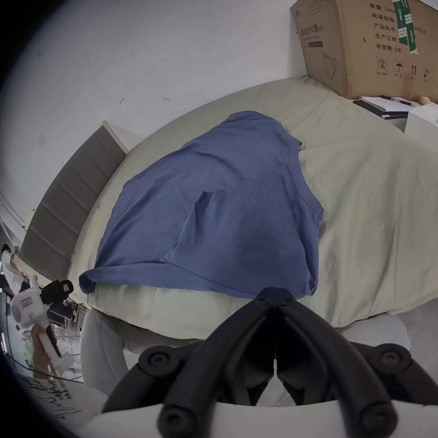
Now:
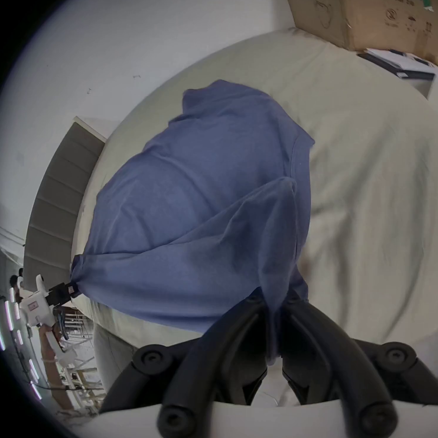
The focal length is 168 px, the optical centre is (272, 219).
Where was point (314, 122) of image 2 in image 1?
[315, 152]
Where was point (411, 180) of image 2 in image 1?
[383, 187]
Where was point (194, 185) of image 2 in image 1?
[224, 187]
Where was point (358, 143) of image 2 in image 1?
[345, 165]
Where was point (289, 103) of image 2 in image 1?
[298, 139]
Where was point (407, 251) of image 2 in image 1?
[381, 231]
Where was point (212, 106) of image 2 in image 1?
[239, 135]
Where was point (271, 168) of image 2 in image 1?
[284, 178]
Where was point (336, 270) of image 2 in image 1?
[328, 242]
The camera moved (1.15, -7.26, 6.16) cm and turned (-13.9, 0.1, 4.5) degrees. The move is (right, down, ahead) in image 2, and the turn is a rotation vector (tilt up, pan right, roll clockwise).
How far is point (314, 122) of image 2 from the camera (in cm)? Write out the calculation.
Match in image 1: (315, 152)
Lens distortion: too large to triangulate
Estimated depth ≈ 20.3 cm
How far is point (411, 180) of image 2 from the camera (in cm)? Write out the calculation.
Match in image 1: (383, 187)
Lens distortion: too large to triangulate
Estimated depth ≈ 14.3 cm
